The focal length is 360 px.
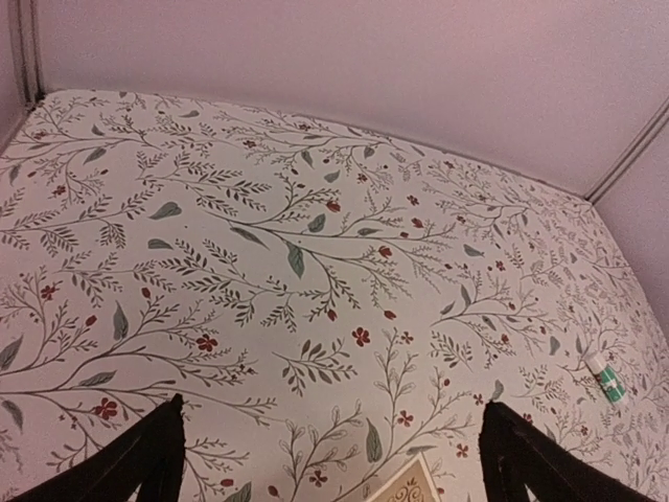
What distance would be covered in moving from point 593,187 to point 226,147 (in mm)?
876

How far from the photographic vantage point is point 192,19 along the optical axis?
0.362 metres

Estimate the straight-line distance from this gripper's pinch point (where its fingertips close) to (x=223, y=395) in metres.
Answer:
0.165

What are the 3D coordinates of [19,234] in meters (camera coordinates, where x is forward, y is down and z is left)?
(0.235, -0.010, 0.279)

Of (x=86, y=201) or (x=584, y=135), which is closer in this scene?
(x=86, y=201)

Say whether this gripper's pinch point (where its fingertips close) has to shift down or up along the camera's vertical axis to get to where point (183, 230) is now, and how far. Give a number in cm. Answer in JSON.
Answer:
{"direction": "up", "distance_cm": 6.6}

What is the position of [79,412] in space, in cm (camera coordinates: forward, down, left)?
(18.2, 11.3, 17.0)

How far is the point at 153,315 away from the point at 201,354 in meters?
0.048

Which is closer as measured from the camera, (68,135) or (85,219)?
(85,219)

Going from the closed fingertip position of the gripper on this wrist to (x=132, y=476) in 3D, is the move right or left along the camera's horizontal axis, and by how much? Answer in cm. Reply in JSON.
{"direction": "left", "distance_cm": 4.7}

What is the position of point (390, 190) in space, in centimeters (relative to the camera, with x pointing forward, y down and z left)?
(43.8, -6.9, -7.4)

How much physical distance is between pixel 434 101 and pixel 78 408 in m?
0.579

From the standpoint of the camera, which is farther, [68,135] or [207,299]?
[68,135]

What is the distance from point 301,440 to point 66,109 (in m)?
0.455

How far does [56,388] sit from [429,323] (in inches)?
12.65

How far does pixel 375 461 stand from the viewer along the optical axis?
23.2 cm

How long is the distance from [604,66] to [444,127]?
353 mm

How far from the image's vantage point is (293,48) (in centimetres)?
42.1

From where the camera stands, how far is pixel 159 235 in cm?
29.0

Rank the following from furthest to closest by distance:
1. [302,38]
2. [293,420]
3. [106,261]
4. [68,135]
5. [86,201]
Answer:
[302,38] → [68,135] → [86,201] → [106,261] → [293,420]

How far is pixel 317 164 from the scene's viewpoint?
42.2 cm

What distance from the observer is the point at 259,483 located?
0.199m

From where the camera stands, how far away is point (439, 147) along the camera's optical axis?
1.913ft

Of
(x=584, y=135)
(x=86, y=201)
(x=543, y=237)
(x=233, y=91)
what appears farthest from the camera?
(x=584, y=135)

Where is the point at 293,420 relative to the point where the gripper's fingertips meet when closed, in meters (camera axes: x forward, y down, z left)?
(0.141, 0.074, 0.028)

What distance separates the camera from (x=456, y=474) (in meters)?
0.241

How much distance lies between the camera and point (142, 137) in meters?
0.355
